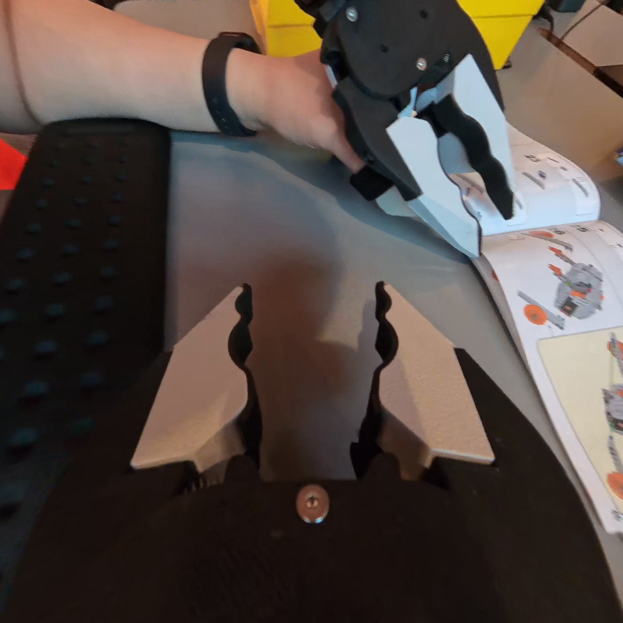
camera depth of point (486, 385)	0.08 m
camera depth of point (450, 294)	0.19 m
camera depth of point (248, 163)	0.25 m
